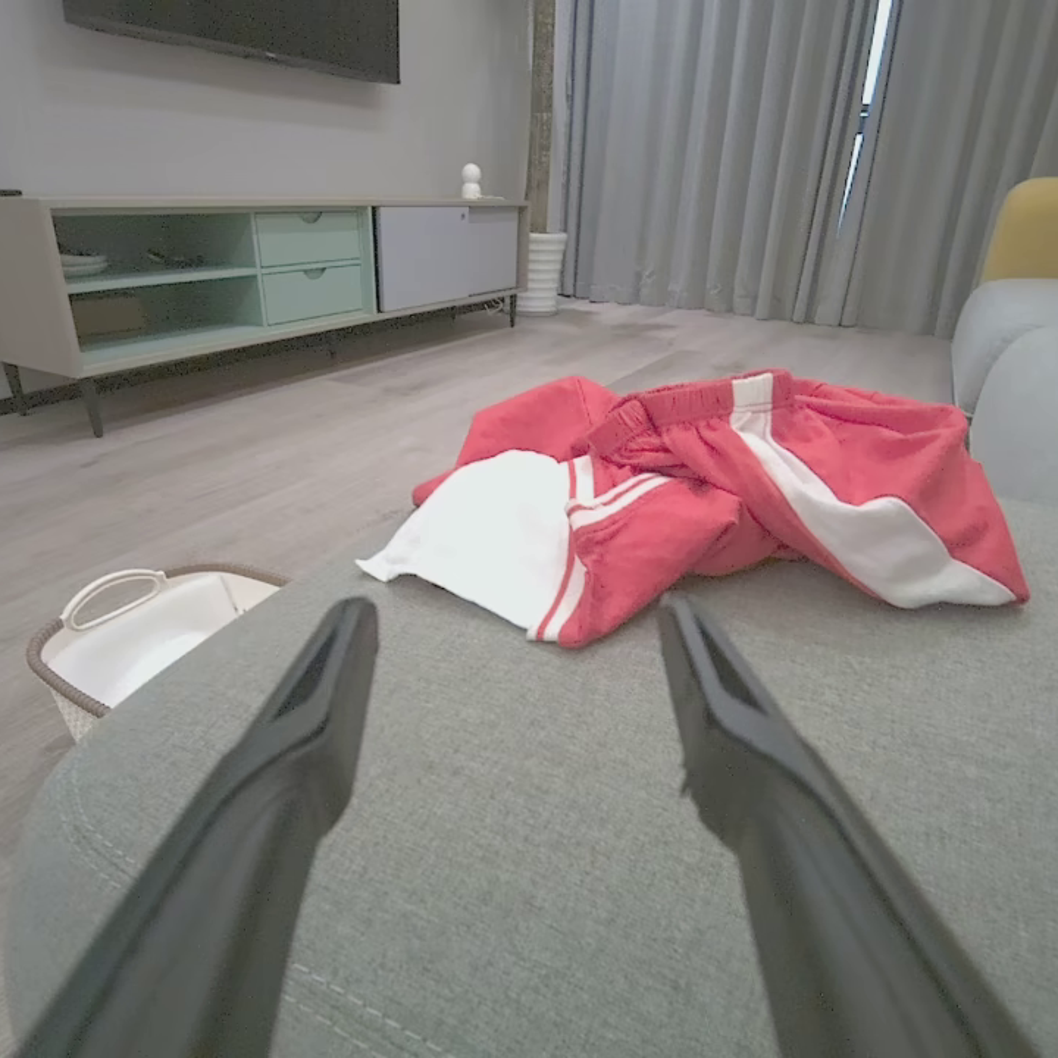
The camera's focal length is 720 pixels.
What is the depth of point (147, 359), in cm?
168.7
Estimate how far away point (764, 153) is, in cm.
336.7
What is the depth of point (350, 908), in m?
0.208
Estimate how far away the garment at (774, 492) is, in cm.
34.8
